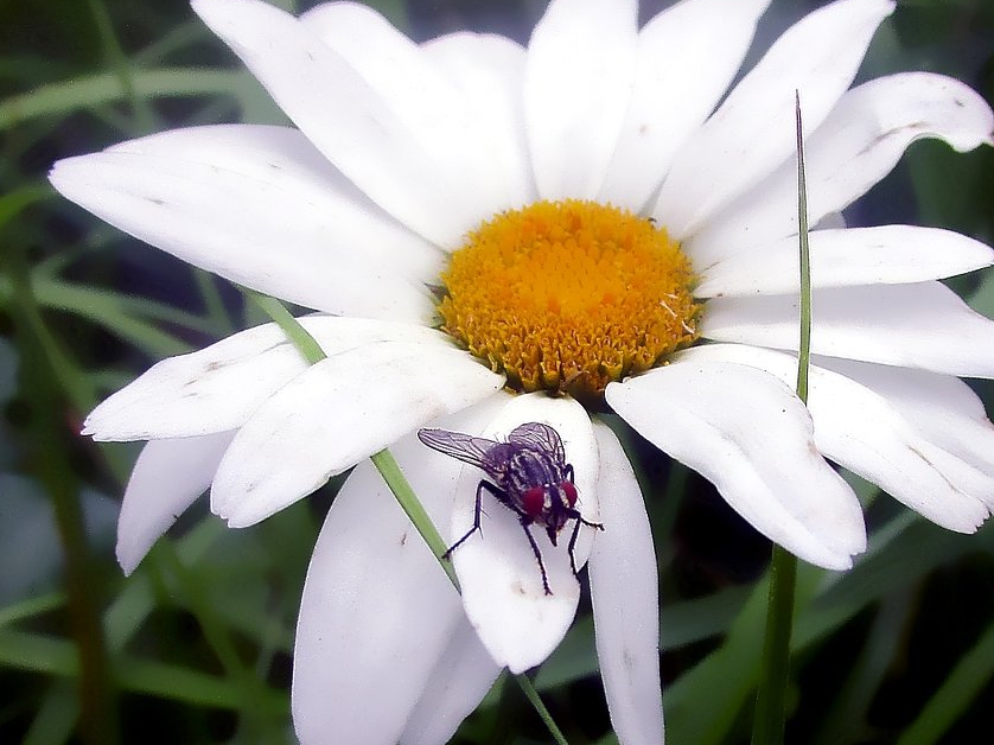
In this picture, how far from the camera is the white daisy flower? Approx. 10.4 cm
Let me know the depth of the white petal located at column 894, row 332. Approx. 9.8 cm
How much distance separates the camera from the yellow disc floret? Approx. 10.6 cm
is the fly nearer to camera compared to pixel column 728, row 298 Yes
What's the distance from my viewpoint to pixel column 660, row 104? Approx. 12.0 cm
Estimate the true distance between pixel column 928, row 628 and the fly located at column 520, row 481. Approx. 4.2 cm
